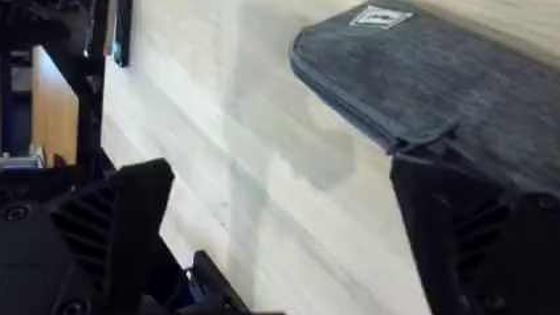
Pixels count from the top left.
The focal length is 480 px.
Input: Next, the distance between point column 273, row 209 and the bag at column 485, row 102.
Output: 30.2 centimetres
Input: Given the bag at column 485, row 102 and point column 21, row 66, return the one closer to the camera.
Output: the bag at column 485, row 102
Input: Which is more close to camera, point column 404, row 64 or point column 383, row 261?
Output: point column 404, row 64
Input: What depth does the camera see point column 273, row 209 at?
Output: 50.0 centimetres
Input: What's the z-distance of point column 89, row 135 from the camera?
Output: 134.1 centimetres
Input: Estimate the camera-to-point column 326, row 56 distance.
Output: 28.4 centimetres
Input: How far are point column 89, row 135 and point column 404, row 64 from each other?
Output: 123.6 centimetres
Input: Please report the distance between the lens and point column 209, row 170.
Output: 60.3 centimetres
